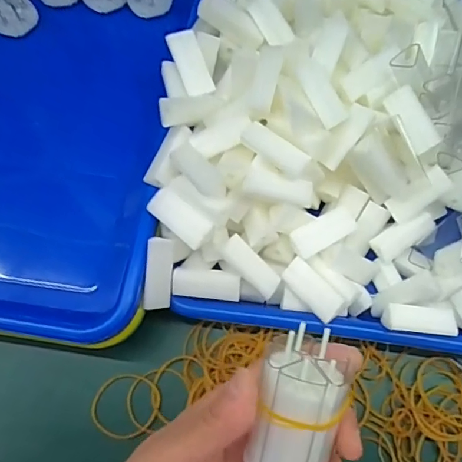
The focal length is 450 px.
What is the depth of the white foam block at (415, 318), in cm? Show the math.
Endpoints: (381, 316), (457, 325)
Actual span ≈ 5.0 cm
Apparent span = √((457 − 381)² + (325 − 316)²) = 77 px
Distance = focal length × actual span / apparent span = 450 × 5.0 / 77 = 29.2 cm
